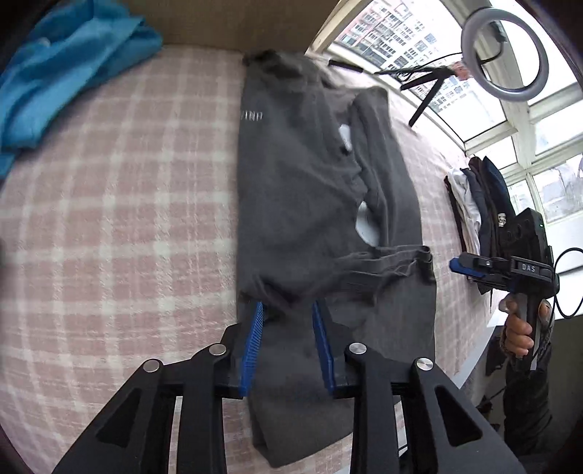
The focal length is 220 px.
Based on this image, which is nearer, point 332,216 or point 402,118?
point 332,216

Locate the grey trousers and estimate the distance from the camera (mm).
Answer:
(302,190), 201 mm

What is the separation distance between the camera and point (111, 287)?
123 millimetres

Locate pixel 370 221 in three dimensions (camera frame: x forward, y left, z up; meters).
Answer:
(0.248, -0.096, 0.028)

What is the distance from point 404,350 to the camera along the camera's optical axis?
22.9 cm

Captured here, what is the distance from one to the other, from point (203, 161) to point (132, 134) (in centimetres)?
7.7

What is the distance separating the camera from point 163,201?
0.155 metres

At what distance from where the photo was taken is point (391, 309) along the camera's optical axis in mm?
234

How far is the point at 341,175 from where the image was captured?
0.749 feet

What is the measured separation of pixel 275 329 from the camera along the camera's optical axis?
0.555 feet

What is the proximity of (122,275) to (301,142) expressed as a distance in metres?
0.205

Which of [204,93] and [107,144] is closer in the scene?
[107,144]

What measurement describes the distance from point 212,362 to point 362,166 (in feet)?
0.874

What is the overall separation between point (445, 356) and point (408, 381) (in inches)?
14.62

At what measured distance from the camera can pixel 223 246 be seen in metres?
0.170

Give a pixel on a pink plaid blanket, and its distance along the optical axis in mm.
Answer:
(120,204), 138 mm

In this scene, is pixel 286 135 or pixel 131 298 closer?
pixel 131 298

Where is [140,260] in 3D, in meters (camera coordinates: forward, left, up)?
(0.138, 0.106, -0.011)

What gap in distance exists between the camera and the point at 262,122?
208 millimetres
